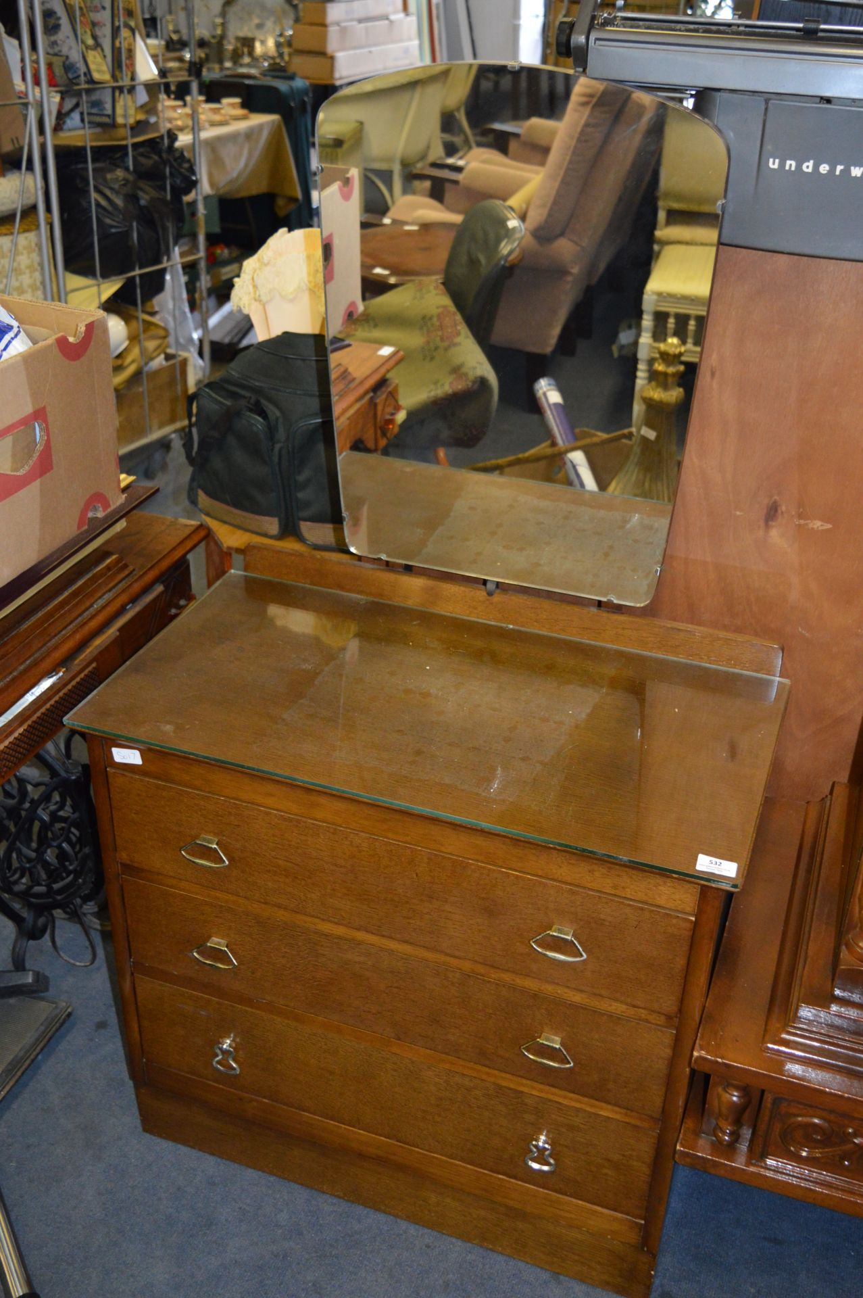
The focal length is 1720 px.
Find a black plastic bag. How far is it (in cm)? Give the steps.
Location: (124, 211)
Endpoints: (117, 297), (142, 142)
Size in the image = sqrt((142 - 117)^2 + (297 - 142)^2) = 157 px
True size: about 37.2 cm
Depth = focal length * true size / size in the image = 1720 * 37.2 / 157 = 407.5 cm
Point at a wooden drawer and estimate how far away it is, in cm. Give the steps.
Location: (409, 894)
Endpoints: (113, 812), (682, 969)
Size in the image = sqrt((682 - 113)^2 + (969 - 812)^2) = 590 px
True size: about 70.2 cm
Depth = focal length * true size / size in the image = 1720 * 70.2 / 590 = 204.7 cm
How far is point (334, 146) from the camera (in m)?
2.07
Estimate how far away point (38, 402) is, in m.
2.00
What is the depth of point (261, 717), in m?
2.09
